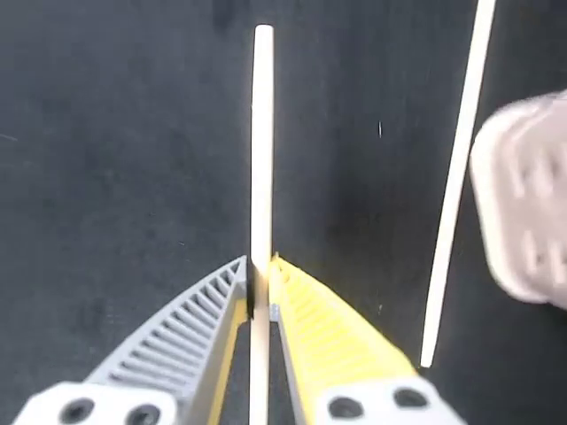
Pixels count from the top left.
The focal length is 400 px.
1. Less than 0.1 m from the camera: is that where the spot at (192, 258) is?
no
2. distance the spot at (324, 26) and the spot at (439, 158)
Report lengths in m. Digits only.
0.071
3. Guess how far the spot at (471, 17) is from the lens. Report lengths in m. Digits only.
0.156
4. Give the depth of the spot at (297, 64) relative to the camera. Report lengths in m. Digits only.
0.166
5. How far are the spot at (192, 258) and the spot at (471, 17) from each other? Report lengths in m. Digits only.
0.149
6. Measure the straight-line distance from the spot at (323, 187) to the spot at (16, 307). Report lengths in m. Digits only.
0.153
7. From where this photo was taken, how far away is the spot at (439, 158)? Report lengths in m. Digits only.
0.161
